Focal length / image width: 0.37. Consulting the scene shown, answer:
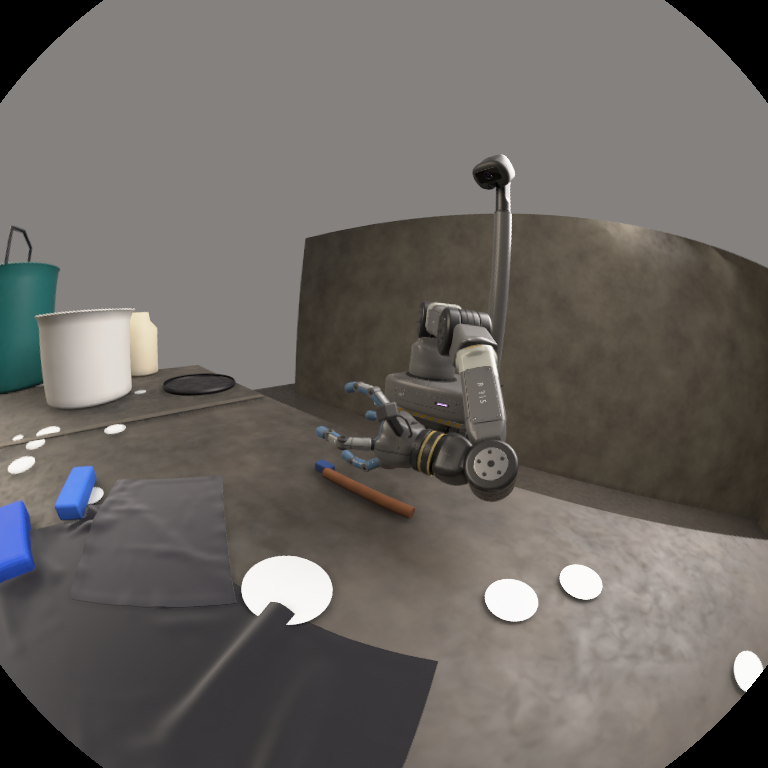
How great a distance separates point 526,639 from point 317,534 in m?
0.293

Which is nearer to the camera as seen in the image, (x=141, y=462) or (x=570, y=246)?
(x=141, y=462)

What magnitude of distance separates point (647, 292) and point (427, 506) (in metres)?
2.416

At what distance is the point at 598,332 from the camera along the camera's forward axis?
1.787 meters

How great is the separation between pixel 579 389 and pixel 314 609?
2379mm

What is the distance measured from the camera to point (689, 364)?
4.332 feet

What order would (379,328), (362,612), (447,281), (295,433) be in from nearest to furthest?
(362,612) < (295,433) < (447,281) < (379,328)

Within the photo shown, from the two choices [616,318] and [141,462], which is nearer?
[141,462]

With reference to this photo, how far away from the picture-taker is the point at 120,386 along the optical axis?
684 millimetres

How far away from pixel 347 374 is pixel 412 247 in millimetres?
1598

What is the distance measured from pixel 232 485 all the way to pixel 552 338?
233.9 centimetres

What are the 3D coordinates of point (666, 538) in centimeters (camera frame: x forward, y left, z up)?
(27.6, -50.3, -27.5)

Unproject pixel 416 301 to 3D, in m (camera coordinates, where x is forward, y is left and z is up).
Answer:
(2.696, -0.316, 0.801)

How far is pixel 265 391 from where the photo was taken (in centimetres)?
389.7

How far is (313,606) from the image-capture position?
0.226 meters

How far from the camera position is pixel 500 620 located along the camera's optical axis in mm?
216

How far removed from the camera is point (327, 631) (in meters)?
0.201

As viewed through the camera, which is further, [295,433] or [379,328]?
[379,328]

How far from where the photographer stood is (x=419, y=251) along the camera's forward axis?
2.596 meters

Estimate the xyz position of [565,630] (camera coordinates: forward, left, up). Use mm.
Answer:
(183, -197, -268)

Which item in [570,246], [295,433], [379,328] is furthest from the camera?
[379,328]

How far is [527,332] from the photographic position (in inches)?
84.16

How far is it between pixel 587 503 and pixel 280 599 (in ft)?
7.405
